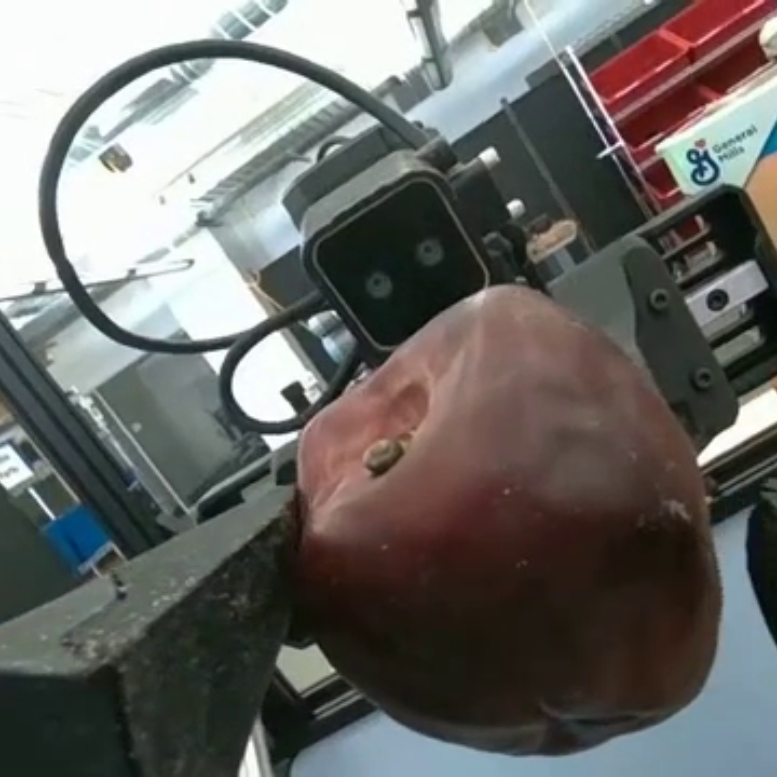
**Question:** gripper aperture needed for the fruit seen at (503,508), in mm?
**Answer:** about 57 mm

